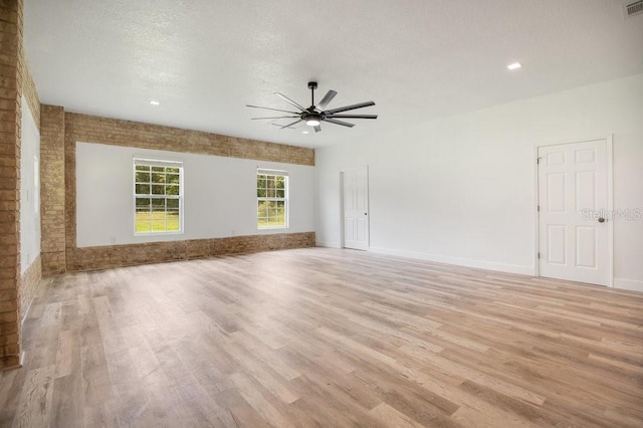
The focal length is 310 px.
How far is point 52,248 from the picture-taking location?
547cm

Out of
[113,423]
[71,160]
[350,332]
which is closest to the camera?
[113,423]

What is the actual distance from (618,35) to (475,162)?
2.75 metres

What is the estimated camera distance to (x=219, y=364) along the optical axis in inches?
90.4

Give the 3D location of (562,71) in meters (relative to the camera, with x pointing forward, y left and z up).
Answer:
(4.10, -3.18, 1.88)

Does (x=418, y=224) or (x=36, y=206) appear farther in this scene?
(x=418, y=224)

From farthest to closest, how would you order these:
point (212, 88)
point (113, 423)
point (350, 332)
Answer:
point (212, 88) > point (350, 332) > point (113, 423)

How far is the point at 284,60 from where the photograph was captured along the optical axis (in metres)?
3.74

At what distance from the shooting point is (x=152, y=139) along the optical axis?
665 centimetres

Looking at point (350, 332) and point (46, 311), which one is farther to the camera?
point (46, 311)

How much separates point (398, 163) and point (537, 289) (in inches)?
152

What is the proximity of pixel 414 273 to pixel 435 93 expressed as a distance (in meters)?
2.96

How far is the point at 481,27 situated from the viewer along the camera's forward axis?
10.1ft

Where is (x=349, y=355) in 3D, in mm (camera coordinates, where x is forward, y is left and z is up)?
(2416, -216, -1101)

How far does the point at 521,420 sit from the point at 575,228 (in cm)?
427

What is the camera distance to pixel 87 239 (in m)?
5.92

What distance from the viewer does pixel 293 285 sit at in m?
4.59

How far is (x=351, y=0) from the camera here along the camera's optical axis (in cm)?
269

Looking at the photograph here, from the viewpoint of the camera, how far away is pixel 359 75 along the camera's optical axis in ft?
13.7

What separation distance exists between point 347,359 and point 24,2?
407 cm

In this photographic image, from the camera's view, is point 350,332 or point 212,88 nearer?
point 350,332

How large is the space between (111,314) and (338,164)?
6.52 metres

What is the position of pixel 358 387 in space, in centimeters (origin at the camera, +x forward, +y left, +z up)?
(198, -23, -111)
